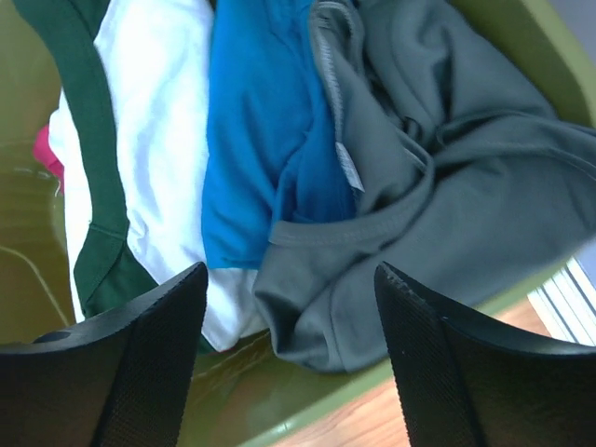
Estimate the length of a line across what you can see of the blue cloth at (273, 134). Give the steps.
True size ≈ 6.9 cm
Edges: (207, 134), (333, 134)
Apparent size = 333 - 207 = 126 px
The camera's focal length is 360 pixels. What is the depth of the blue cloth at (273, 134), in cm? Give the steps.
Depth = focal length · true size / apparent size = 360 · 6.9 / 126 = 19.7 cm
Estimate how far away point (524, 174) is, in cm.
17.2
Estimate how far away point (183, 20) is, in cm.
19.5
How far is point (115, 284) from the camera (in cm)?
21.1
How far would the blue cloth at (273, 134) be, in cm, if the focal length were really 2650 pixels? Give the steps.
Depth = focal length · true size / apparent size = 2650 · 6.9 / 126 = 145.1 cm
